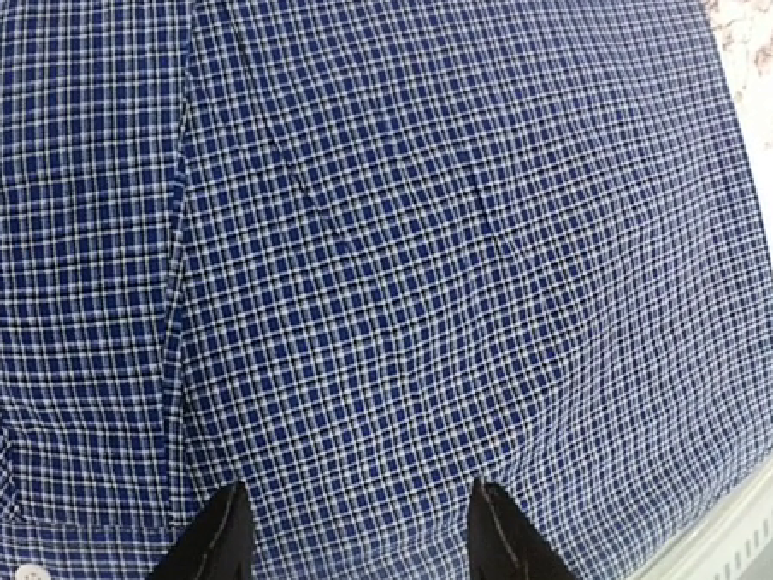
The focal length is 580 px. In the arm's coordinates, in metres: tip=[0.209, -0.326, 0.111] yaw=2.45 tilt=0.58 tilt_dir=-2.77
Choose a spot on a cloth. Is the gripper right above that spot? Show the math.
Cloth: at (277, 142)
Where the gripper would land: (276, 396)
Gap right in the image ≈ 0.003 m
Gap up in the image ≈ 0.083 m
Image right, in the arm's axes = (cos(yaw), sin(yaw)) = (cos(2.45), sin(2.45)) = (-0.770, 0.638)
Image up, in the arm's axes = (-sin(yaw), cos(yaw)) = (-0.638, -0.770)
Move = gap right · image right + gap up · image up = 0.003 · (-0.770, 0.638) + 0.083 · (-0.638, -0.770) = (-0.055, -0.062) m
New position = tip + move = (0.209, -0.326) + (-0.055, -0.062) = (0.154, -0.388) m
Distance to move = √((-0.055)² + (-0.062)²) = 0.083 m
Lined up (within 0.02 m)? 0.083 ≥ 0.02, so no
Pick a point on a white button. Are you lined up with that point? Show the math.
White button: at (33, 579)
Where the gripper would land: (276, 396)
Gap right in the image ≈ -0.088 m
Gap up in the image ≈ -0.062 m
Image right, in the arm's axes = (cos(yaw), sin(yaw)) = (cos(2.45), sin(2.45)) = (-0.770, 0.638)
Image up, in the arm's axes = (-sin(yaw), cos(yaw)) = (-0.638, -0.770)
Move = gap right · image right + gap up · image up = -0.088 · (-0.770, 0.638) + (-0.062) · (-0.638, -0.770) = (0.107, -0.008) m
New position = tip + move = (0.209, -0.326) + (0.107, -0.008) = (0.316, -0.334) m
Distance to move = √(0.107² + (-0.008)²) = 0.107 m
Lined up (within 0.02 m)? 0.107 ≥ 0.02, so no
